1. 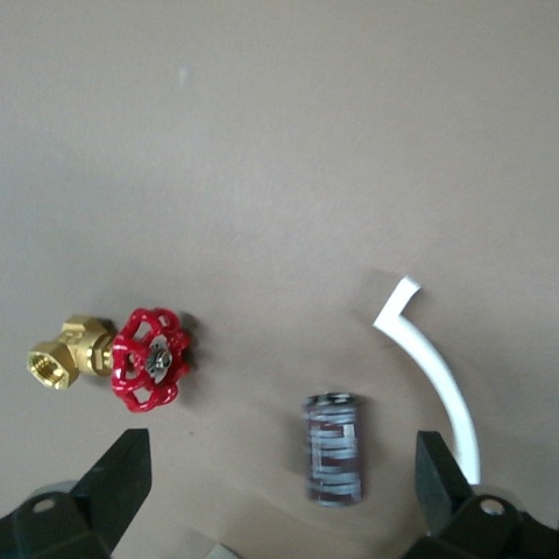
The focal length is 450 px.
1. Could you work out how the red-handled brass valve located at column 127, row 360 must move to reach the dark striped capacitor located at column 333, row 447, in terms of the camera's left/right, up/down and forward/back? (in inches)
right by 3.7, down by 1.6, forward by 0.1
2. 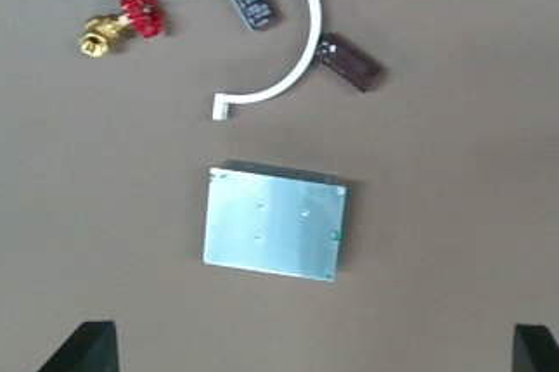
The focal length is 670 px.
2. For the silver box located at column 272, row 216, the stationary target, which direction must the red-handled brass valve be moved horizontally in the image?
right
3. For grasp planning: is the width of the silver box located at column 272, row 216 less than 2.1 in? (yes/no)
no
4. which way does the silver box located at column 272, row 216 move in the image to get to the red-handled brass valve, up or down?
up
